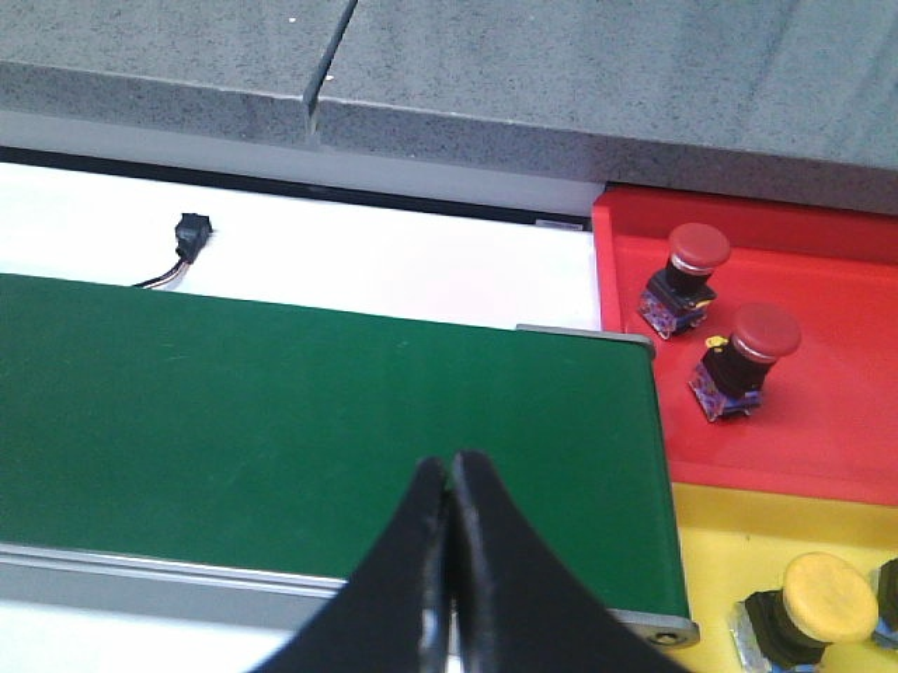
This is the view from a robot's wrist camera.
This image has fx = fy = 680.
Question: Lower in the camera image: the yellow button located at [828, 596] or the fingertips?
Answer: the yellow button located at [828, 596]

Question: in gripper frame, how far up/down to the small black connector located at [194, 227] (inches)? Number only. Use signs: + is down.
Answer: 1.7

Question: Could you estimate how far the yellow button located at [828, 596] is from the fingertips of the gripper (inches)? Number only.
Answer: 9.8

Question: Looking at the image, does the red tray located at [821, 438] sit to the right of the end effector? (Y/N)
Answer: Y

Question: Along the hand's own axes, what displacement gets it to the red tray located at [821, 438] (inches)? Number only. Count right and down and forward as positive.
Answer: [9.1, 5.8, 10.9]

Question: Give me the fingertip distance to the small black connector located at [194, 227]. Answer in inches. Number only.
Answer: 17.5

